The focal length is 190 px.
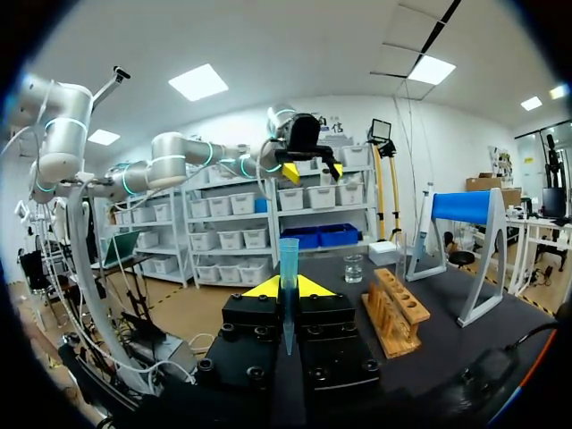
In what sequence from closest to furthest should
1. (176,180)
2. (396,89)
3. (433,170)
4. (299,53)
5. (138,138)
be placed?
(176,180) < (299,53) < (396,89) < (433,170) < (138,138)

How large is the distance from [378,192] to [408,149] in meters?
1.225

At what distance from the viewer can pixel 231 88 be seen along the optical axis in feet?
6.863

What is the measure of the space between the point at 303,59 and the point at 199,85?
1298 millimetres

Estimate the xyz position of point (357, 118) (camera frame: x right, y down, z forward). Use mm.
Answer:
(1002, -1348, 2422)

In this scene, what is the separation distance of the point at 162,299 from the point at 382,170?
342.6cm

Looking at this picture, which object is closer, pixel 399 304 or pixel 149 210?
pixel 399 304

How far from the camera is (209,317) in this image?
60.07 inches

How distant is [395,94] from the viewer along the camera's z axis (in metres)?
2.233

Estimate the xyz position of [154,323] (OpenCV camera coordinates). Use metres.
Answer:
(-1.368, 1.142, 1.267)

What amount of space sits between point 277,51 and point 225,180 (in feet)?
5.353

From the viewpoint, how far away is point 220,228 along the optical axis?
8.680ft

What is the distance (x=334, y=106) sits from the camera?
96.76 inches

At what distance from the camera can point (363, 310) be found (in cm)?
39.3

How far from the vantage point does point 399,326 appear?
275 millimetres

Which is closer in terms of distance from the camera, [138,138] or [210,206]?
[210,206]

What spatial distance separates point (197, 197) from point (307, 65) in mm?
2391

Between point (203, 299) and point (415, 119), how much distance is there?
13.139ft

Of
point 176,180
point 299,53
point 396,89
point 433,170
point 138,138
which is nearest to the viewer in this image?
point 176,180

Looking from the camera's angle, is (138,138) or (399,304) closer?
(399,304)

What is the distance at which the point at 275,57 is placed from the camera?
1.593 m

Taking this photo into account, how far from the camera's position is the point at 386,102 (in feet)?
7.709

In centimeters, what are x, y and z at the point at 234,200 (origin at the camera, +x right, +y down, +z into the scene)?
(-62.7, -10.5, 207.6)
